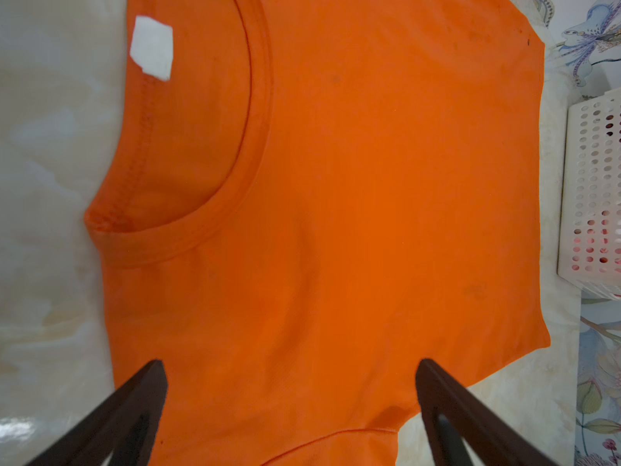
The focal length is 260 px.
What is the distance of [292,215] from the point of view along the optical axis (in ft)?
0.558

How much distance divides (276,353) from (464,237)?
0.237 metres

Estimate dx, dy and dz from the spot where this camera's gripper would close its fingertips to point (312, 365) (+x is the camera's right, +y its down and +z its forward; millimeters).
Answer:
(7, 36, 84)

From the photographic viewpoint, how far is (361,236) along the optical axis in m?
0.204

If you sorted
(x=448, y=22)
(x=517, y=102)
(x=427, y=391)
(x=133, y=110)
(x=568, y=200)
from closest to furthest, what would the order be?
(x=427, y=391) < (x=133, y=110) < (x=448, y=22) < (x=517, y=102) < (x=568, y=200)

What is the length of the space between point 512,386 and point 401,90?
0.396m

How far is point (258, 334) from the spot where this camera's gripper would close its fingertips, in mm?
68

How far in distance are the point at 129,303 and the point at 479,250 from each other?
341 millimetres

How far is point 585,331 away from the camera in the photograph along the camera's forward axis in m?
0.601

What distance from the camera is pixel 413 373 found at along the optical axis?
0.243 metres

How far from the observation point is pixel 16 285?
0.322 feet

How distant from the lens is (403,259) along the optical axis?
0.234 metres

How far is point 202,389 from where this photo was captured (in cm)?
14.1

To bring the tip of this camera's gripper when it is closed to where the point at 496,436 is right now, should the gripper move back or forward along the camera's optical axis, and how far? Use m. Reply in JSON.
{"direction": "back", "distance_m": 0.029}

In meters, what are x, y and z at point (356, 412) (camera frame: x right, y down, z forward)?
(0.034, 0.128, 0.204)

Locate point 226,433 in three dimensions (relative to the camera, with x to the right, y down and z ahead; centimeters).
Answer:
(-4.8, 10.7, 14.9)

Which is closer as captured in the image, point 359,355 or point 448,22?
point 359,355

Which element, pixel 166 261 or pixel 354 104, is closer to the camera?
pixel 166 261

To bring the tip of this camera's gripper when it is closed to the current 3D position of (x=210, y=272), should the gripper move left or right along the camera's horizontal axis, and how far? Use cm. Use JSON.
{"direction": "left", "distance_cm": 4.9}

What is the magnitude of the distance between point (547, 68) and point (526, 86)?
12.8 cm

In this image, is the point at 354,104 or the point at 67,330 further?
the point at 354,104

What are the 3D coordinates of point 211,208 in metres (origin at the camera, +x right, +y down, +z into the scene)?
(-0.055, -0.013, 0.140)

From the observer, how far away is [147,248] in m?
0.122

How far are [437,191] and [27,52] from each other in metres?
0.295

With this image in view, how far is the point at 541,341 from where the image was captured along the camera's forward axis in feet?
1.409

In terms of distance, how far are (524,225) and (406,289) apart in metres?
0.281

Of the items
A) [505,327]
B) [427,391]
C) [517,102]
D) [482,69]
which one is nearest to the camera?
[427,391]
